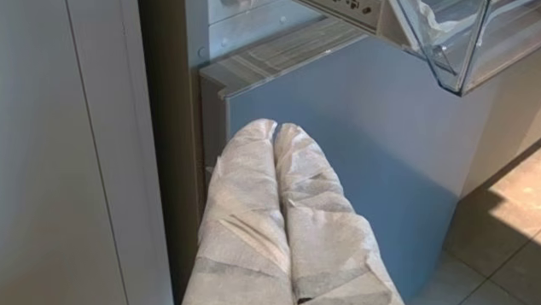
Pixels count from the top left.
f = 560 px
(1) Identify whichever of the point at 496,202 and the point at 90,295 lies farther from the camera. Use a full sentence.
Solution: In this photo, of the point at 496,202 and the point at 90,295, the more distant one is the point at 496,202.
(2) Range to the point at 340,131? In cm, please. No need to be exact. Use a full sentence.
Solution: From where the picture was taken, the point at 340,131 is about 68 cm away.
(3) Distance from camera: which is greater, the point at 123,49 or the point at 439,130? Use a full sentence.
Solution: Between the point at 439,130 and the point at 123,49, the one that lies farther from the camera is the point at 439,130.
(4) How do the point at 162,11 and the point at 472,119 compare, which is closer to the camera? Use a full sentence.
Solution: Of the point at 162,11 and the point at 472,119, nearest the camera position is the point at 162,11.
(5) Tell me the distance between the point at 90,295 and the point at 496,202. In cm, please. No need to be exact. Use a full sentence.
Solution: Measured in 3D, the distance from the point at 90,295 to the point at 496,202 is 123 cm.
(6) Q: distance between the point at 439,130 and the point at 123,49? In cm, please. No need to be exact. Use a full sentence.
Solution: distance from the point at 439,130 to the point at 123,49 is roughly 56 cm
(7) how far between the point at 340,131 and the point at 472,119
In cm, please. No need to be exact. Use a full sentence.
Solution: The Euclidean distance from the point at 340,131 to the point at 472,119 measures 40 cm.
